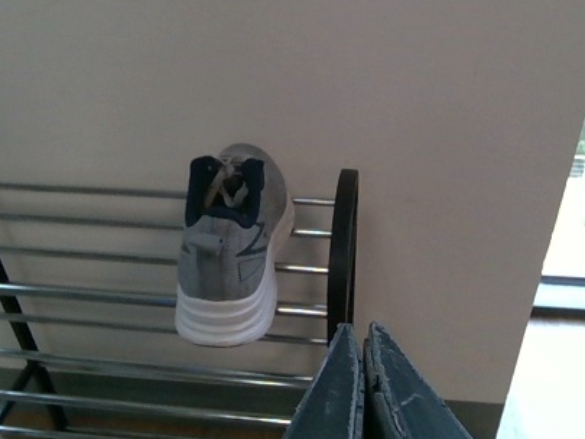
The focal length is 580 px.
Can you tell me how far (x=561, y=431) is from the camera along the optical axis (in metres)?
0.989

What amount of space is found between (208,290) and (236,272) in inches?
0.95

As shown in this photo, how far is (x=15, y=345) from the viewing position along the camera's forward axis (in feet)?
2.709

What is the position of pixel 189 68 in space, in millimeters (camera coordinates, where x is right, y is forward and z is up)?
(-100, 567, 148)

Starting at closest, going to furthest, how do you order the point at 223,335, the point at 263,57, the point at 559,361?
the point at 223,335
the point at 263,57
the point at 559,361

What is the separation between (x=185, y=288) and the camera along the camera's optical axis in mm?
436

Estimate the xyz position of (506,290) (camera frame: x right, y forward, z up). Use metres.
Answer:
(0.263, 0.697, -0.088)

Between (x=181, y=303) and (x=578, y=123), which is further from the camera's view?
(x=578, y=123)

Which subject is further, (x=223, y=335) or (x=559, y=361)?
(x=559, y=361)

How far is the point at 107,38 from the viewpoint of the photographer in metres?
0.561

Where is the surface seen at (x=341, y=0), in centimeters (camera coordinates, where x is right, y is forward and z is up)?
(4.5, 51.6, 19.8)

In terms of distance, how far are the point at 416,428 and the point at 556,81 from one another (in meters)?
0.547

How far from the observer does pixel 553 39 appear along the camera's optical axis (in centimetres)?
51.6

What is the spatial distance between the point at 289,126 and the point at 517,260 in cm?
31.5

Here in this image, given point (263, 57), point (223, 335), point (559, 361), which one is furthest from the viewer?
point (559, 361)

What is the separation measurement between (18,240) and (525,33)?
24.70 inches

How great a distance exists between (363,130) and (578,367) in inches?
32.15

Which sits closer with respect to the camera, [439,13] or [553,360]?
[439,13]

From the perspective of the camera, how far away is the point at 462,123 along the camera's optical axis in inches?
22.54

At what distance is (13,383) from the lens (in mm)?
869

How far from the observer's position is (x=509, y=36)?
0.519 meters

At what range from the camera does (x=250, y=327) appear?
449mm

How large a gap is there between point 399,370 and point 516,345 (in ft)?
2.419
